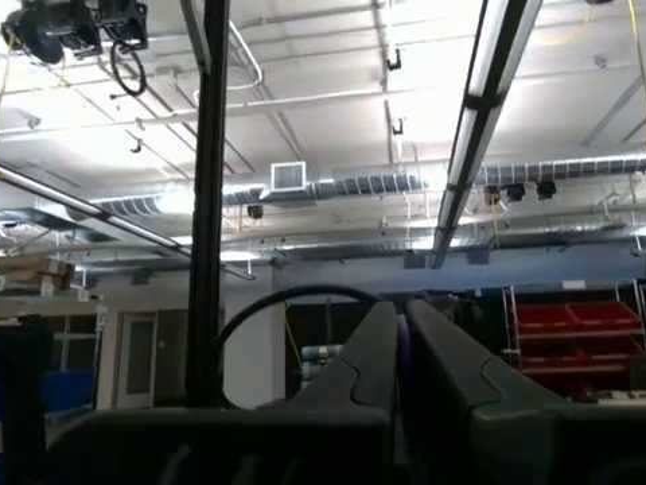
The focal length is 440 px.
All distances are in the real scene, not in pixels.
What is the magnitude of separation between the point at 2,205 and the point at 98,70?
6.788ft

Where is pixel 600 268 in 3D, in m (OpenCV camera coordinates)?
(2.918, 0.275, 4.356)

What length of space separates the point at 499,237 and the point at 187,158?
3.159 metres

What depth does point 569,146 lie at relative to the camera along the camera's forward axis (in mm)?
3495

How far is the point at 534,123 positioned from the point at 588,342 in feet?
6.328

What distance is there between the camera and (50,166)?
3.835 metres

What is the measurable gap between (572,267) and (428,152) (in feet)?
7.077

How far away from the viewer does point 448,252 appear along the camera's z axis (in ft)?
15.725

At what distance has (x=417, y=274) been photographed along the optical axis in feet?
15.598

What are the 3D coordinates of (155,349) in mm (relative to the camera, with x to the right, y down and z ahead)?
(-1830, 1175, 4883)

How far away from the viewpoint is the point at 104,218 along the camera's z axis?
423.0cm

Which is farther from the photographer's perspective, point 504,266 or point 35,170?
point 504,266

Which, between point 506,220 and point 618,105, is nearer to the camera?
point 618,105

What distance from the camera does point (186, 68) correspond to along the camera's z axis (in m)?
2.811

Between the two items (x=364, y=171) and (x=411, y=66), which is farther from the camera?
(x=364, y=171)

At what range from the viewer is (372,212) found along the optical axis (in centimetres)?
442.1

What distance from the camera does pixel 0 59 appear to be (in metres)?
2.695
